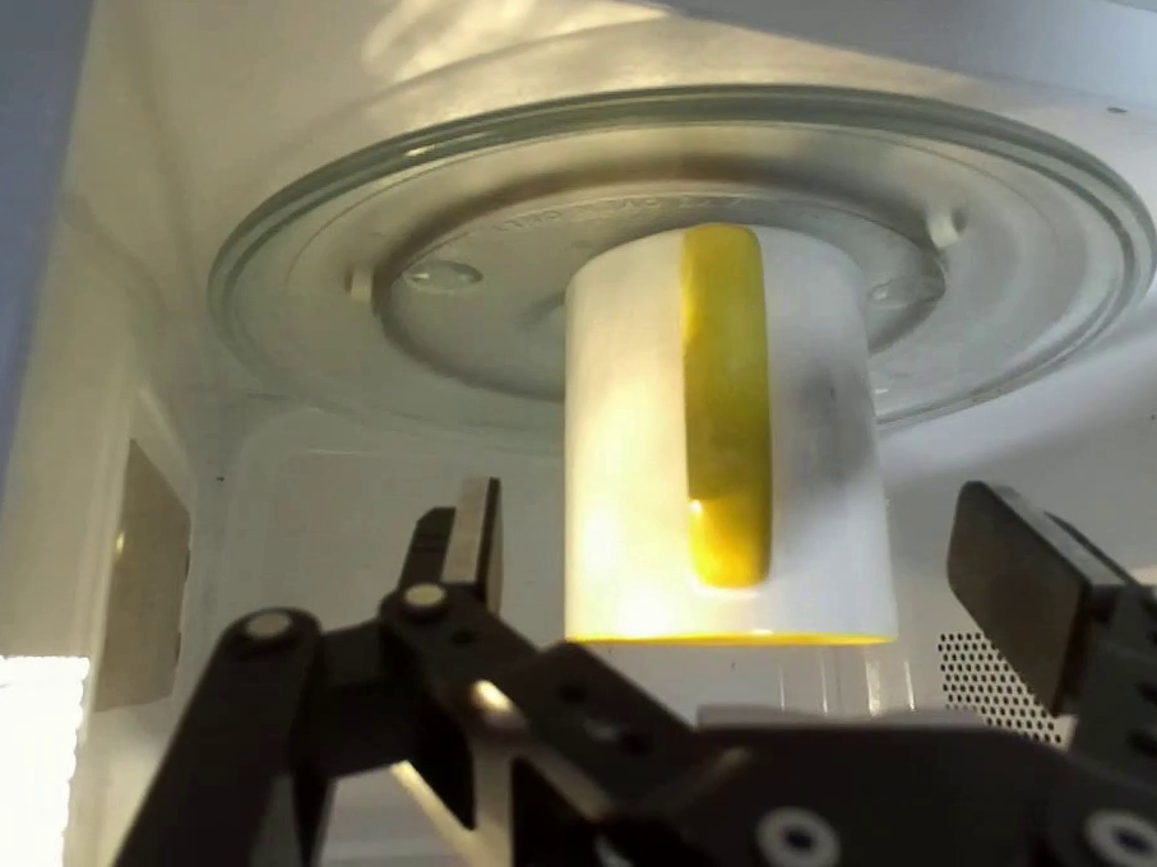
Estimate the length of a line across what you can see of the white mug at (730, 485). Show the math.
Real span: about 10.0 cm
Opposite edges: (730, 225), (730, 644)
Span in pixels = 644 - 225 = 419 px
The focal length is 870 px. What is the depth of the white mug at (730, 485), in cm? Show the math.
Depth = focal length * real span / span in pixels = 870 * 10.0 / 419 = 20.8 cm
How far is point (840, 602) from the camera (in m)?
0.199
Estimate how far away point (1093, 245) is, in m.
0.217
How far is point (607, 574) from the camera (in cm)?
20.9
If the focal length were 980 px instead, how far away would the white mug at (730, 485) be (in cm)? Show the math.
Depth = focal length * real span / span in pixels = 980 * 10.0 / 419 = 23.4 cm
